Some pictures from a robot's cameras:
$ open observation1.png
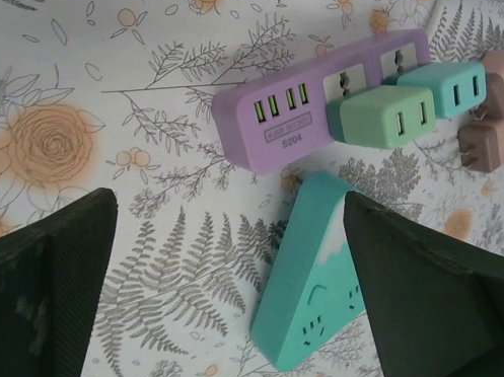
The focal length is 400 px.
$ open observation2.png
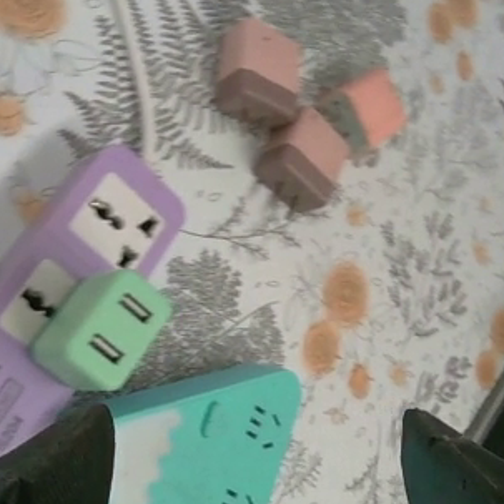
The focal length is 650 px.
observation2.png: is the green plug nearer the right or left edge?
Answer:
left
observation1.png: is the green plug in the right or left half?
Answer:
right
